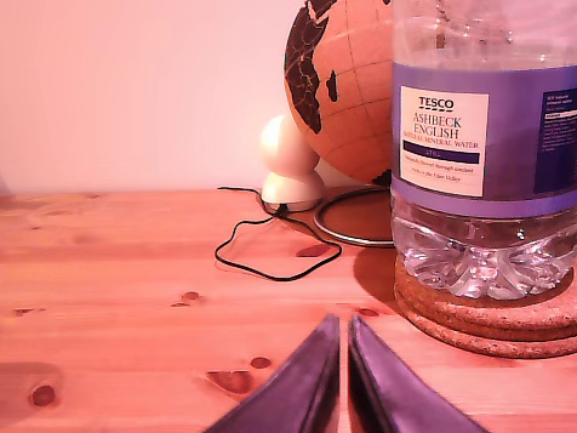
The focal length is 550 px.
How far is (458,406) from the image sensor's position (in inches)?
14.65

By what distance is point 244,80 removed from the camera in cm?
74.6

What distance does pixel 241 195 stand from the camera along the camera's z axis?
0.788 meters

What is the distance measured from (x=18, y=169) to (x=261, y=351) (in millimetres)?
566

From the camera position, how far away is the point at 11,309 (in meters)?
0.517

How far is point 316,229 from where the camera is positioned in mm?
663

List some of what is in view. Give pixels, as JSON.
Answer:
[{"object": "large Tesco water bottle", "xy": [498, 104]}]

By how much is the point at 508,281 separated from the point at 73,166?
65.0 cm

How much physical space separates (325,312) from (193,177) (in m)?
0.386

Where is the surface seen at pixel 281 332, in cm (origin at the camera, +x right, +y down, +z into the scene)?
(-0.5, 9.8, 46.5)

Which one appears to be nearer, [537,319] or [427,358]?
[537,319]

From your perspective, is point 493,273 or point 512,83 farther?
point 493,273

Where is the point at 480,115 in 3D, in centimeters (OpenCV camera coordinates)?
(12.5, -6.6, 35.0)

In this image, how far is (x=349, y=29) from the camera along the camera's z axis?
51.1 centimetres

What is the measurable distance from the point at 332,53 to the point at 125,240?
0.321 meters

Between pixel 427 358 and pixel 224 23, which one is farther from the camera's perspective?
pixel 224 23

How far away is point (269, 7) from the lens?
2.319 ft

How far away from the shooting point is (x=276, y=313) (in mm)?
495
